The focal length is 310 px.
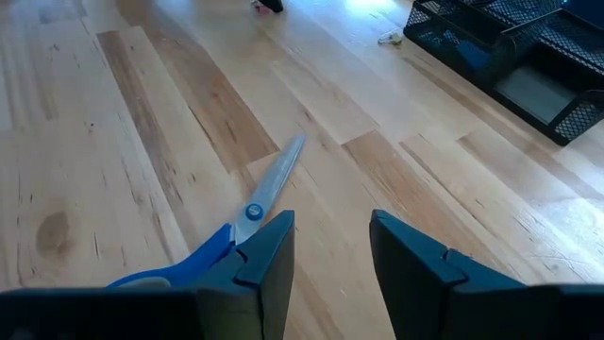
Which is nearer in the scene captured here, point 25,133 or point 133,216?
point 133,216

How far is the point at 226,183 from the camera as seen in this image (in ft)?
0.708

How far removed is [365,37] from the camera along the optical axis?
0.351 meters

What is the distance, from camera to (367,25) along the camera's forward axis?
0.366 meters

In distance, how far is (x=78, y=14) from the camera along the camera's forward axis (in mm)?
334

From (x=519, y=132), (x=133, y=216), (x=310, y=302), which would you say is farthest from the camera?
(x=519, y=132)

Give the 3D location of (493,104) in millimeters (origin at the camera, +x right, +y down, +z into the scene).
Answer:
(178, -64, 294)

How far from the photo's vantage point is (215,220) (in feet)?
0.651

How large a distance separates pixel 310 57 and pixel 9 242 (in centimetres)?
27.6

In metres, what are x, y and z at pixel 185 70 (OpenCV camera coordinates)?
(-0.116, -0.095, 0.290)

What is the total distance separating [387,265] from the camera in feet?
0.296

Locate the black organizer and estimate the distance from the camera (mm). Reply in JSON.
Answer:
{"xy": [510, 58], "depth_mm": 282}

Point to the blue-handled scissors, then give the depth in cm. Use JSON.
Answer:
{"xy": [250, 208], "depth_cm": 19.8}

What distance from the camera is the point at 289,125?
0.256 meters

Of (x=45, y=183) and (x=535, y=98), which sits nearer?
(x=45, y=183)

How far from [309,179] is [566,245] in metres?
0.180

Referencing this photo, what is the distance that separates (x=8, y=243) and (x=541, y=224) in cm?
34.2

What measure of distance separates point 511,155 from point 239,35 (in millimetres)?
289

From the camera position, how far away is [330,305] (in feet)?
0.564
